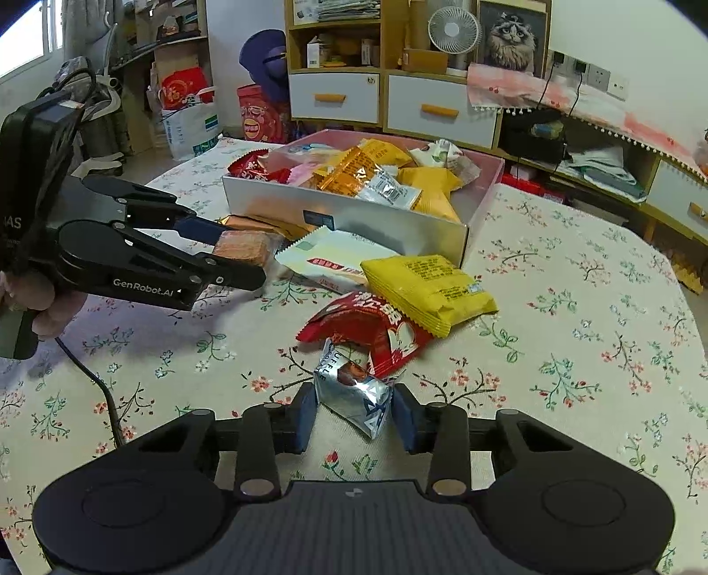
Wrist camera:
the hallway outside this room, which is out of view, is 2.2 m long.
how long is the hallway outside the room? the hallway is 2.2 m long, going by the note.
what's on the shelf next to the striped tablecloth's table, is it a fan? there is a small fan on the furniture behind, but the tablecloth is floral, not striped.
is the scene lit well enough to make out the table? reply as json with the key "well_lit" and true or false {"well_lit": true}
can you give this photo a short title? robot grippers sorting wrapped snacks
Tell me the distance from the viewpoint to the white packet at 327,261. [cm] Leave out the unit. 23.6
What's the camera's distance to the floral worktop at 575,331? [cm] Leave out the unit. 20.7
